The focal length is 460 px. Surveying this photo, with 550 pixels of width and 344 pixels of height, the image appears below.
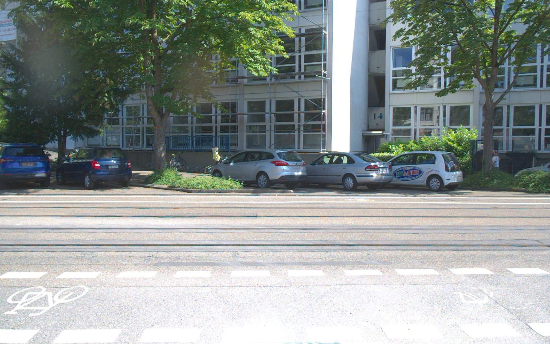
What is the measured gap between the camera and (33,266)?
19.9 ft

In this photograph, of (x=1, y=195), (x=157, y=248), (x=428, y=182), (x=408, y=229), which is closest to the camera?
(x=157, y=248)

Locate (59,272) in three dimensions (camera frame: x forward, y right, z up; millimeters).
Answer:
(5812, -2764, -1236)

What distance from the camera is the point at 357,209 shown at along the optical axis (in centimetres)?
1142

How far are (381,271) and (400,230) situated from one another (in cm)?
290

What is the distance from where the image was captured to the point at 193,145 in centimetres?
2821

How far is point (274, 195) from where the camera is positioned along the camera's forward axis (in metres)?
15.7

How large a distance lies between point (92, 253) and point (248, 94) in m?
21.3

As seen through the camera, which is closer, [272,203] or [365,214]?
[365,214]

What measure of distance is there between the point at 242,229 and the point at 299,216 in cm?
215

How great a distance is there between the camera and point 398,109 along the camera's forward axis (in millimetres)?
33744

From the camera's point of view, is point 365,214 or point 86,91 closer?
point 365,214

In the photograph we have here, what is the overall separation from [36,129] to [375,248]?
2000 cm

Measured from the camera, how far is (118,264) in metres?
6.20

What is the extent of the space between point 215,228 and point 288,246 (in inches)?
81.2

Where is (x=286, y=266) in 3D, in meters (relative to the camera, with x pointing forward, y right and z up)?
(6.08, 0.09, -1.21)

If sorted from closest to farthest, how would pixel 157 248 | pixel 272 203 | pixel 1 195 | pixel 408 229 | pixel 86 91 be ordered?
1. pixel 157 248
2. pixel 408 229
3. pixel 272 203
4. pixel 1 195
5. pixel 86 91

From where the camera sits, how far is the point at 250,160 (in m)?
18.4

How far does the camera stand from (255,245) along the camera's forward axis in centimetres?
721

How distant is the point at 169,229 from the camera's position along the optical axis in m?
8.59

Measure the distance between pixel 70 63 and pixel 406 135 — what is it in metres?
20.9

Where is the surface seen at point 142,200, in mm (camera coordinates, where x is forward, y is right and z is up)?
(13729, -4067, -884)

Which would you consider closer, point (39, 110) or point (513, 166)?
point (39, 110)
